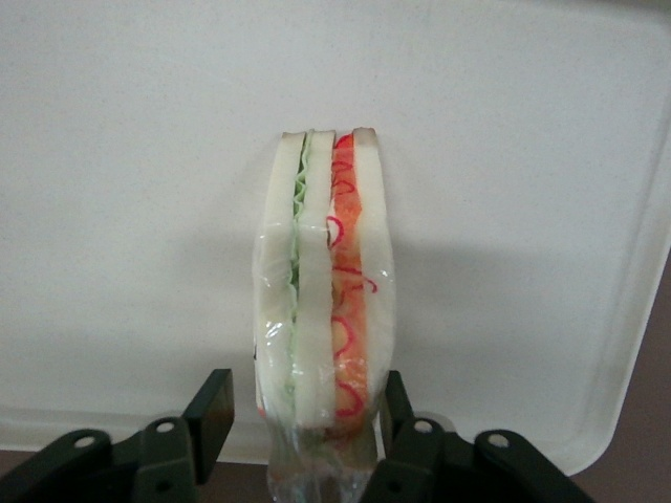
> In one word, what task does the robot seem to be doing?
Grasping
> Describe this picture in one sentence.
A sandwich in clear plastic wrap, with green and reddish fillings between white bread, sits between two black gripper fingers above a white tray.
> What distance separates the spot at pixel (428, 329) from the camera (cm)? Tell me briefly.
That's 22.8 centimetres.
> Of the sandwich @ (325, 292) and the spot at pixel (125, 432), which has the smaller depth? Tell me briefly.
The sandwich @ (325, 292) is closest.
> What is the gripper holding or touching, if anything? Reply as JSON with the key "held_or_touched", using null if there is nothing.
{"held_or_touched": "wrapped sandwich"}
